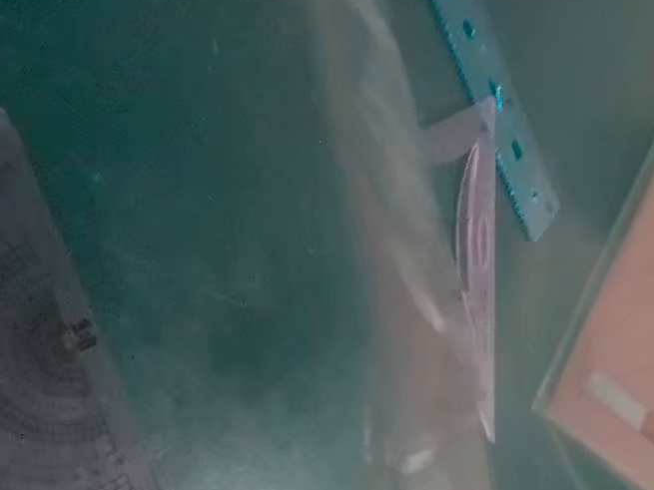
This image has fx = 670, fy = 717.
Please compare point (82, 287) and point (486, 84) and say which is nearer to the camera. Point (82, 287)
what is distance between point (536, 17) and point (360, 397)
Round it. 20 centimeters
Estimate the distance between the camera and point (536, 17). Round it. 31 centimeters
Roughly how far is point (82, 287) from point (166, 221) in the actual scene? Round it. 3 centimeters
